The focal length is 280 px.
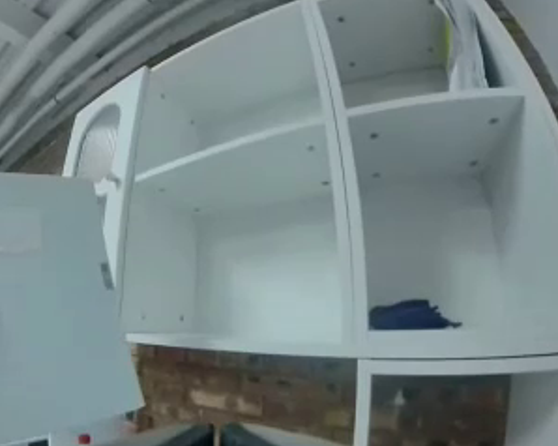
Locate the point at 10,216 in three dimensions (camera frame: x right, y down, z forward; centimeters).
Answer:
(-30.6, -2.4, 24.1)

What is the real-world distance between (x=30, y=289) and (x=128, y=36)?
144.0cm

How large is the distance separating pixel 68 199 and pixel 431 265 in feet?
2.015

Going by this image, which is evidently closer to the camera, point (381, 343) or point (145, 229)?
point (381, 343)

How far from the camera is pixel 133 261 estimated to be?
0.501m

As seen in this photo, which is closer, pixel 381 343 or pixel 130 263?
pixel 381 343

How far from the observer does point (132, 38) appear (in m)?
1.143

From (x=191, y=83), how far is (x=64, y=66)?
1091mm

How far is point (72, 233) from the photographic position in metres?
0.288

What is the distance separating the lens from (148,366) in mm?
737

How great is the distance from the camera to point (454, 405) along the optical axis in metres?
0.477

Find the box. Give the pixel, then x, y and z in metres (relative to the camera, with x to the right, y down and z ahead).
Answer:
[10, 313], at (-0.261, 0.079, 0.189)

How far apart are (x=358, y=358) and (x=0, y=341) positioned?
0.384 meters

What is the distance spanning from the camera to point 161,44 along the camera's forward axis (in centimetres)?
127.6

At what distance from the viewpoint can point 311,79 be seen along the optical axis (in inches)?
28.53

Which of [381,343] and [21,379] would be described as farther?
[381,343]

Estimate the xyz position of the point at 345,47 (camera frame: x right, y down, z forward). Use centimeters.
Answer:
(15.9, -39.3, 62.2)

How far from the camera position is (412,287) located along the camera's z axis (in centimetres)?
52.6
